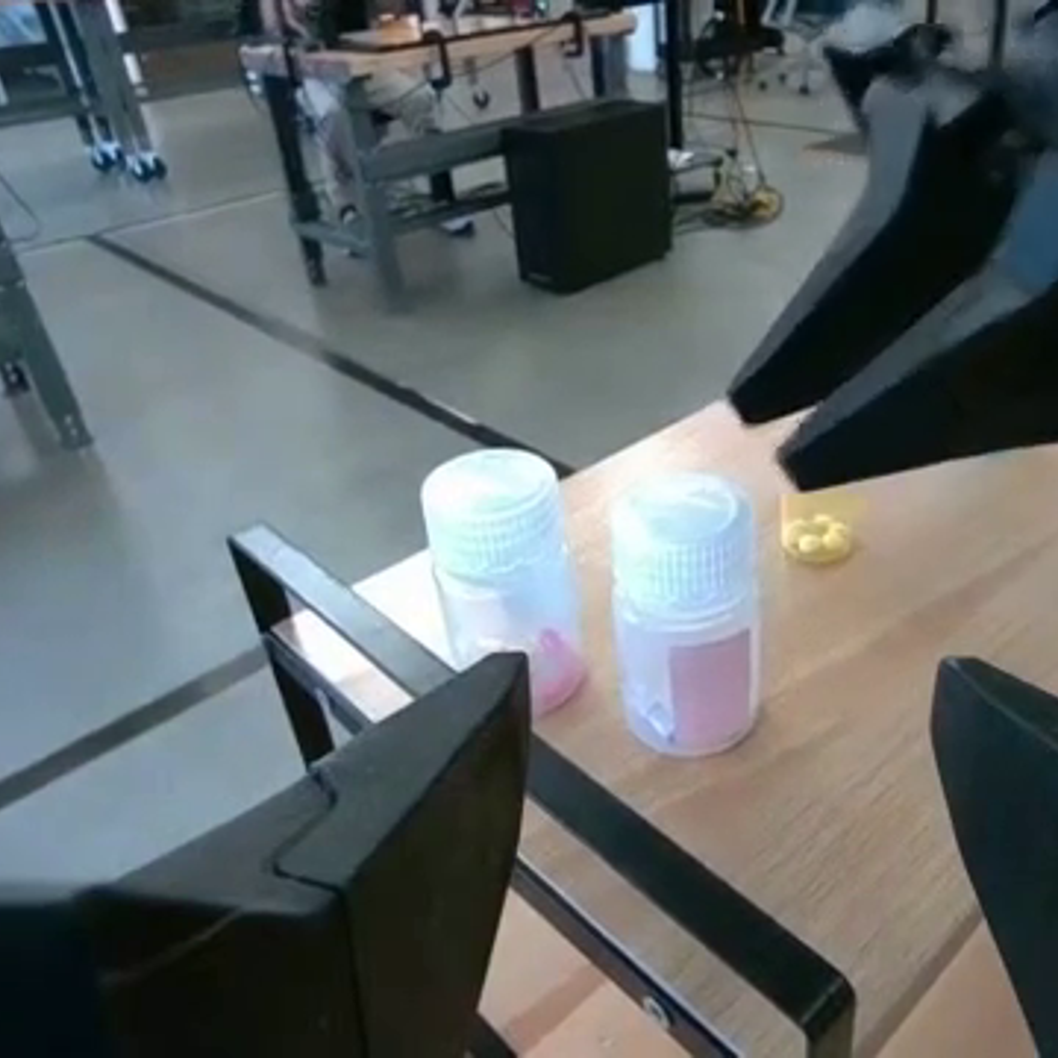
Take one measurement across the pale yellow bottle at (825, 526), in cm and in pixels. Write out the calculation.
Real size ≈ 2.6 cm
Edge pixels: (780, 526), (859, 526)
Size in pixels = 859 - 780 = 79 px
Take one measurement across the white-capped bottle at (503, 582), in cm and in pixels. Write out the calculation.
Real size ≈ 3.2 cm
Edge pixels: (440, 594), (570, 571)
Size in pixels = √((570 - 440)² + (594 - 571)²) = 132 px
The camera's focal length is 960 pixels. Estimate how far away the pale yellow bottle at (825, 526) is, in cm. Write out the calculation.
Distance = focal length × real size / size in pixels = 960 × 2.6 / 79 = 31.6 cm
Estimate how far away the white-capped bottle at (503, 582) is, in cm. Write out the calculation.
Distance = focal length × real size / size in pixels = 960 × 3.2 / 132 = 23.3 cm
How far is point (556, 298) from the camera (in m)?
3.356
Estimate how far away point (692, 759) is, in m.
0.226
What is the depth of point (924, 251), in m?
0.231
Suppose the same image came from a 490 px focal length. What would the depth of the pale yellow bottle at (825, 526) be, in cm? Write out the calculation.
Distance = focal length × real size / size in pixels = 490 × 2.6 / 79 = 16.1 cm
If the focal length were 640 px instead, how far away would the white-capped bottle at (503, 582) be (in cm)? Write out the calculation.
Distance = focal length × real size / size in pixels = 640 × 3.2 / 132 = 15.5 cm
